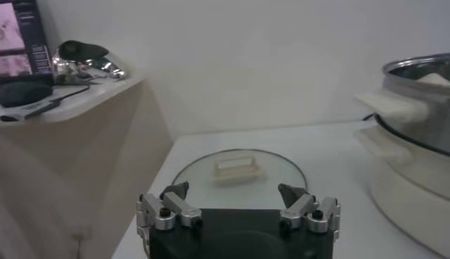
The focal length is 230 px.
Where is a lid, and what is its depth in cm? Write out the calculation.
Location: (233, 177)
Opposite edges: (175, 179), (305, 179)
Apparent size = 305 - 175 = 130 px
Physical size ~ 28.2 cm
Depth = focal length * physical size / apparent size = 230 * 28.2 / 130 = 49.9 cm
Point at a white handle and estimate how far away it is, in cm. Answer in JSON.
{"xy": [399, 108], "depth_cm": 26.7}
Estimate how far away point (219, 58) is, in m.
0.653
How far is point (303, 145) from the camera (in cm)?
60.2
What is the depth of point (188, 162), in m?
0.588
